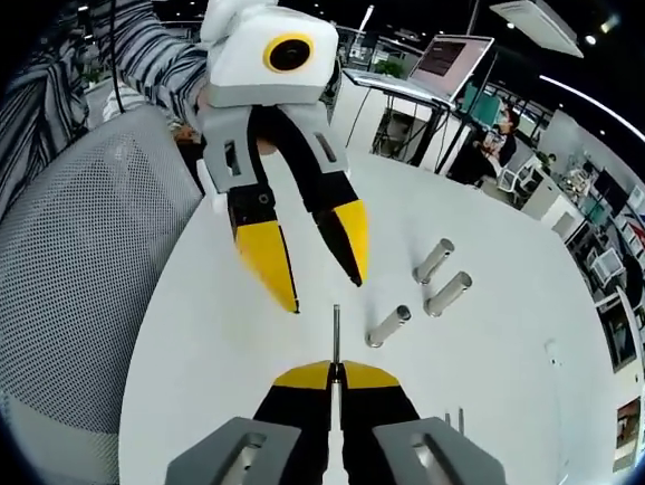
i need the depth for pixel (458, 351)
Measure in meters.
About 0.216 meters from the camera.
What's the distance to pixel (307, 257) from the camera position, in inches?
10.4 inches, roughly.
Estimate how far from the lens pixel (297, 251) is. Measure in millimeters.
Close to 268 millimeters.
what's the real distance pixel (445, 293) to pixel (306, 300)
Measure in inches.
Roughly 5.8 inches.
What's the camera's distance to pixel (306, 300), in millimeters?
I'd estimate 228 millimeters.
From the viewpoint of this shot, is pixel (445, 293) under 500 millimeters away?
Yes
